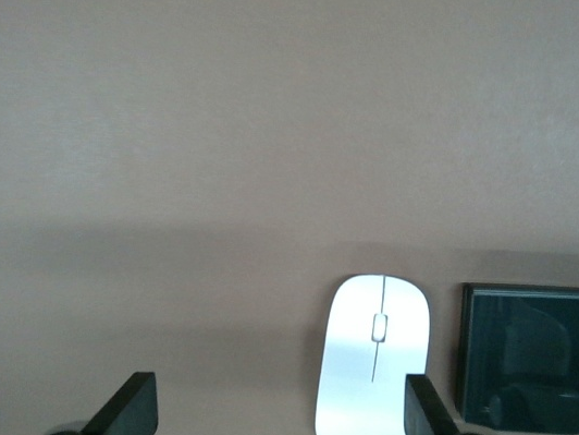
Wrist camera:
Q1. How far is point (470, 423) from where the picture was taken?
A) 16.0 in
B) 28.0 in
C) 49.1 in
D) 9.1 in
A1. D

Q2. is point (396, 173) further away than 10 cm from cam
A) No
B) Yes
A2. B

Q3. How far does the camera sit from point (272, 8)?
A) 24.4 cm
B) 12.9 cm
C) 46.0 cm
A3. A

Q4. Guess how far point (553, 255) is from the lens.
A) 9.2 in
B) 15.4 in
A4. A

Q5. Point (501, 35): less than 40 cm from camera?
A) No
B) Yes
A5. B

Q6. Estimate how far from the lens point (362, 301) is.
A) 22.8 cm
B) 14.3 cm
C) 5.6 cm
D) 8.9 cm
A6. A

